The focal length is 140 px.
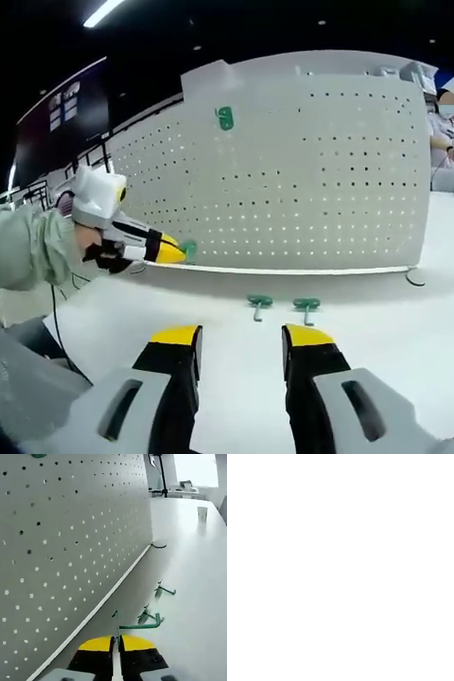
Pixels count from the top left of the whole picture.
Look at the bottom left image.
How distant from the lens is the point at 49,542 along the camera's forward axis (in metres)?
0.170

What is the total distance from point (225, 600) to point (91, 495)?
13.62 inches

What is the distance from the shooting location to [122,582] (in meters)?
0.352

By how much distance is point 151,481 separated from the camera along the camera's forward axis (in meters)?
4.055

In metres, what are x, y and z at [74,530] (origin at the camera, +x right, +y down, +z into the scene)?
(-0.059, -0.057, 0.204)

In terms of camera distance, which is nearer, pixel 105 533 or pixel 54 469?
pixel 54 469

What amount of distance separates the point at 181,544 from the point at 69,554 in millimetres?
421

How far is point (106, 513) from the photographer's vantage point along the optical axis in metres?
0.259

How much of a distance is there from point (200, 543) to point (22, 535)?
0.542 metres

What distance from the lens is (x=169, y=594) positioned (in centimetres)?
28.8

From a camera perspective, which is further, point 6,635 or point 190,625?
point 190,625

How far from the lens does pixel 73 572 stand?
218 millimetres

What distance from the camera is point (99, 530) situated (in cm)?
25.0

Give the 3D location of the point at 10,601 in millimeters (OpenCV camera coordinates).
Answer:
(-125, 40, 133)

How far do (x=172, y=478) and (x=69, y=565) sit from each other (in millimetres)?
5823

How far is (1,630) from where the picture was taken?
120mm

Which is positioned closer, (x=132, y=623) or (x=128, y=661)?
(x=128, y=661)
